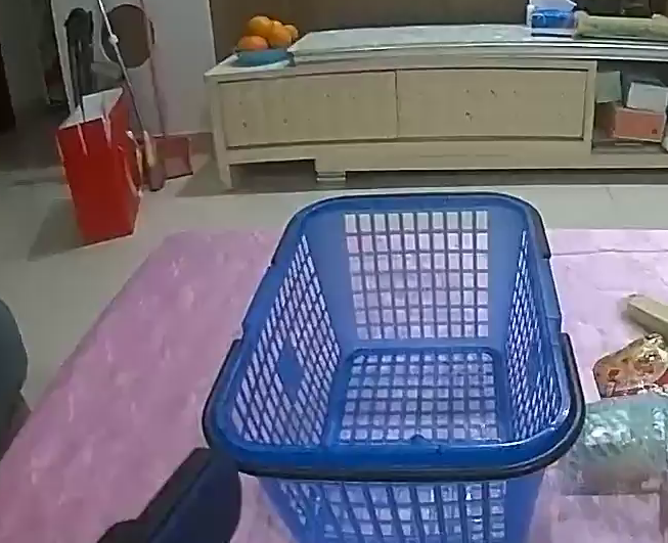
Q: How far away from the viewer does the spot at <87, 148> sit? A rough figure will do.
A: Roughly 161 cm.
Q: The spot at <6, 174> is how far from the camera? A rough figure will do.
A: 249 cm or so.
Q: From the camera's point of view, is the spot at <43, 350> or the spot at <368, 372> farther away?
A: The spot at <43, 350> is farther.
